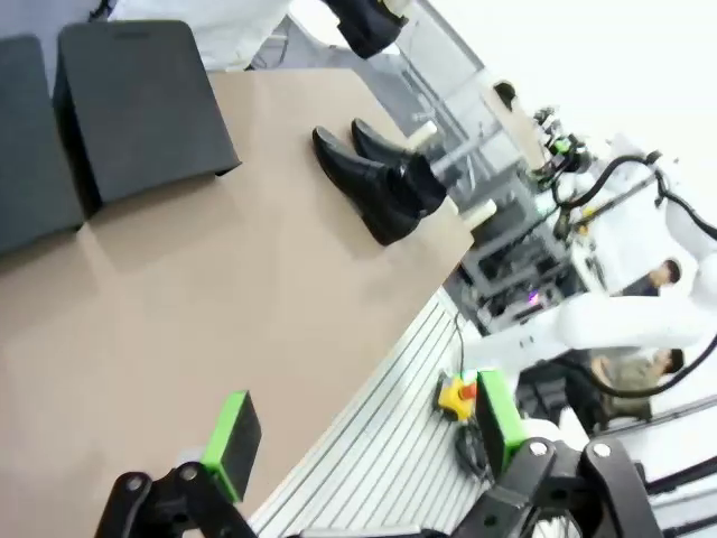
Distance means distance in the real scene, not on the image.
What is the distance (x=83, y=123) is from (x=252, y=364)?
351 mm

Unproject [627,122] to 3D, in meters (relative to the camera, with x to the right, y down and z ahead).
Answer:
(2.281, -1.289, 2.742)

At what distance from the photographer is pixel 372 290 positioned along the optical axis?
2.324 feet

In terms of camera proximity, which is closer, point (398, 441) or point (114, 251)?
point (114, 251)

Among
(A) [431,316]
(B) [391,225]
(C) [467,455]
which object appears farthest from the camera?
(A) [431,316]

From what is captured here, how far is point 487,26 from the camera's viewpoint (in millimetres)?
3079

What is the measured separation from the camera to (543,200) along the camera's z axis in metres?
2.447

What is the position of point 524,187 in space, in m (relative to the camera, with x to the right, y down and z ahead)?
(1.040, -0.546, 2.359)

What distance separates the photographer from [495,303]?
9.897 ft

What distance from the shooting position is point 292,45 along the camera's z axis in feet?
8.588

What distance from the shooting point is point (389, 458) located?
742mm

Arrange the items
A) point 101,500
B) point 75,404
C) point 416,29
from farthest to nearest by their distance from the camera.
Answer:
1. point 416,29
2. point 75,404
3. point 101,500

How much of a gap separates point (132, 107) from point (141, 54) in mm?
86

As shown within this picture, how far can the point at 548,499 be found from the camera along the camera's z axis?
94 millimetres

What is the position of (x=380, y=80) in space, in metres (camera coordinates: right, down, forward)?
(0.209, -1.824, 3.514)

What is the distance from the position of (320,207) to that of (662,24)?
3.545 m

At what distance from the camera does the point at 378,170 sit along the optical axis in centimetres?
72.5

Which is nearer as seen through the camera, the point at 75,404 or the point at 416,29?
the point at 75,404

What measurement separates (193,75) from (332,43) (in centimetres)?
71.1

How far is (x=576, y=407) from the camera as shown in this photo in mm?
2415

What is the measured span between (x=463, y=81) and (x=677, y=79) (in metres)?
2.077

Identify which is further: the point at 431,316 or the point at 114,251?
the point at 431,316

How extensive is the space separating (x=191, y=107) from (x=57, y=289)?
28.6 cm
